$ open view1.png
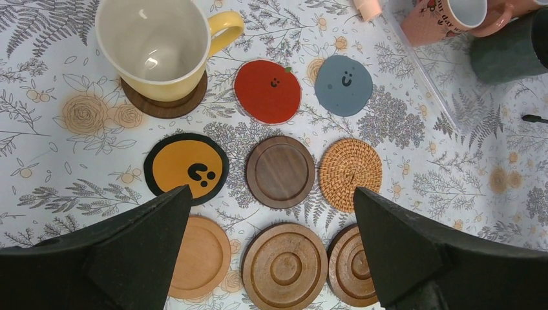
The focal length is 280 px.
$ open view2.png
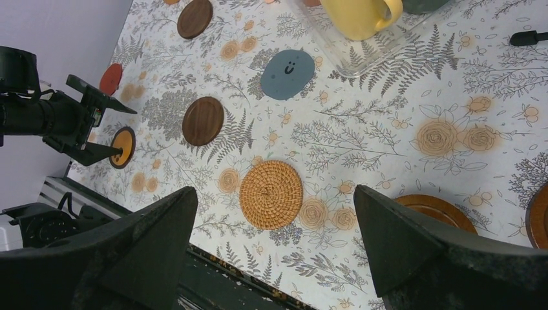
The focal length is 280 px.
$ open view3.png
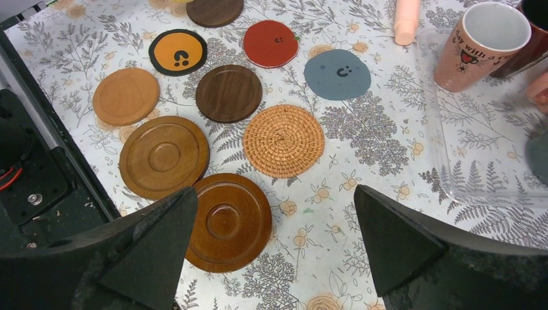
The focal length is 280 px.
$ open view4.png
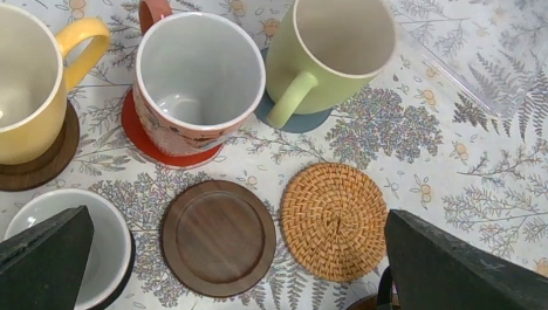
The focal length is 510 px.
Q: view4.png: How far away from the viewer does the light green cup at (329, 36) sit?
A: 42.2 cm
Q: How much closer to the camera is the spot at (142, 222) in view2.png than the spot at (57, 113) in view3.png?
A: 28.7 cm
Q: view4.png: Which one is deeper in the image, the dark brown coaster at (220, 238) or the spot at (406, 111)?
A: the spot at (406, 111)
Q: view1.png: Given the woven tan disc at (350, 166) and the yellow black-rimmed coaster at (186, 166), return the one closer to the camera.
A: the yellow black-rimmed coaster
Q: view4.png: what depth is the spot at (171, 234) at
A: 37.3 cm
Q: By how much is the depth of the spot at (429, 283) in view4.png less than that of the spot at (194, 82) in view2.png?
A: 41.0 cm
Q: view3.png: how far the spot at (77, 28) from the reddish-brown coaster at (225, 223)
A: 39.7 cm
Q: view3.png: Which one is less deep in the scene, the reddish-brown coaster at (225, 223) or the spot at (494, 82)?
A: the reddish-brown coaster at (225, 223)
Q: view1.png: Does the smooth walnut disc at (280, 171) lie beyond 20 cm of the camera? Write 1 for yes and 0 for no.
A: 1
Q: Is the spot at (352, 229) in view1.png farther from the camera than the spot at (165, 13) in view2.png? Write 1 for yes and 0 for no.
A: 0
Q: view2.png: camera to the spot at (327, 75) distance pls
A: 40.0 cm
